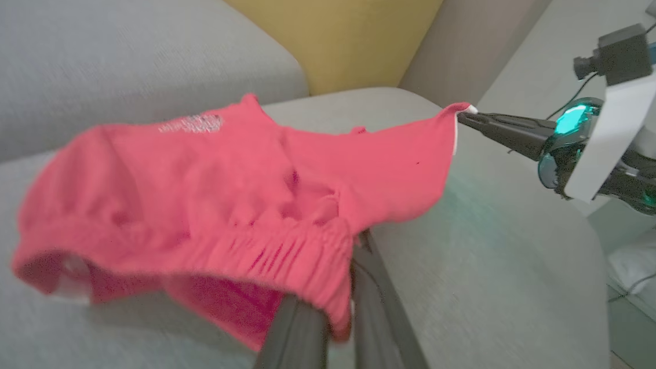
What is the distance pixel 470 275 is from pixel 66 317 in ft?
1.011

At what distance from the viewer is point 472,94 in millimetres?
722

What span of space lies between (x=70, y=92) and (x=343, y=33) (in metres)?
0.454

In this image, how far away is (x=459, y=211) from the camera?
340 mm

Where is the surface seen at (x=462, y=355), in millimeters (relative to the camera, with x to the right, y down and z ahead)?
(104, 133, 208)

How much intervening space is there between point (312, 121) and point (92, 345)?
0.340 metres

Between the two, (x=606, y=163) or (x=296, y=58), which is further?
(x=296, y=58)

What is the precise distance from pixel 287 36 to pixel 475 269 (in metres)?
0.580

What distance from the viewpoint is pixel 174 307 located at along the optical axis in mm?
171

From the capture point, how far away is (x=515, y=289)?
0.283 m

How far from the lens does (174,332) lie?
16.1cm

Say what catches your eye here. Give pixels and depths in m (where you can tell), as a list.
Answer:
- grey back cushion [113,46]: 0.408 m
- gathered elastic waistband [269,254]
- yellow cushion [327,22]: 0.561 m

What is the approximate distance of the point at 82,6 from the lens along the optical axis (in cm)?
44.3

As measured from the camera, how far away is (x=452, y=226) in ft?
1.025

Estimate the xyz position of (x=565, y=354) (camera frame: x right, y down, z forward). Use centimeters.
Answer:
(22.9, 16.4, 24.8)

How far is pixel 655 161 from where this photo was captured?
175 mm

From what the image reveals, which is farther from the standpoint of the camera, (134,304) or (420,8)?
(420,8)
